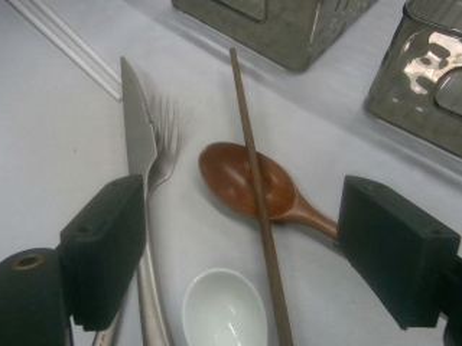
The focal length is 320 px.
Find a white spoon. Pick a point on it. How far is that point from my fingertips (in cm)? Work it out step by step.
Where the fingertips would meet: pixel (238, 191), depth ~ 11.2 cm
White spoon: pixel (223, 309), depth ~ 16.2 cm
Forward = object depth - fingertip depth = 16.2 - 11.2 = 5.0 cm
Right of the fingertips ~ -0.4 cm
Down from the fingertips ~ 6.4 cm
Straight-line distance = sqrt(forward**2 + right**2 + down**2) = sqrt(5.0**2 + (-0.4)**2 + 6.4**2) = 8.1 cm
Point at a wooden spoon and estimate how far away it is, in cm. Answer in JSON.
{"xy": [223, 159], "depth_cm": 19.5}
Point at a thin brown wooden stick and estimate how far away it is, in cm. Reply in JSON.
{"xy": [282, 320], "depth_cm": 16.1}
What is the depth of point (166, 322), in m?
0.172
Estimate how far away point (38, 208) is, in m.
0.216
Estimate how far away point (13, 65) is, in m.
0.284
